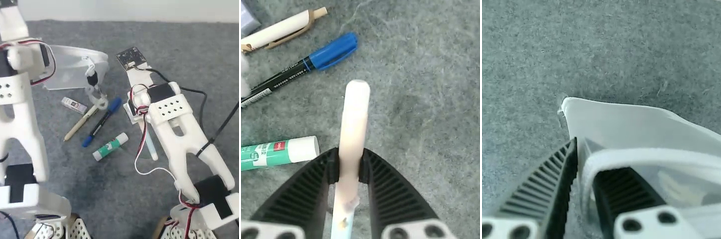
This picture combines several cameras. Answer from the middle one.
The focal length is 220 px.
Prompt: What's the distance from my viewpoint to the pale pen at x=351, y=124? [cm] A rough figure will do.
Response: Around 12 centimetres.

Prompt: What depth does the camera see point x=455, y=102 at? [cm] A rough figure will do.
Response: Around 20 centimetres.

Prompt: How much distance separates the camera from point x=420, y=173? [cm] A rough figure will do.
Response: Around 20 centimetres.

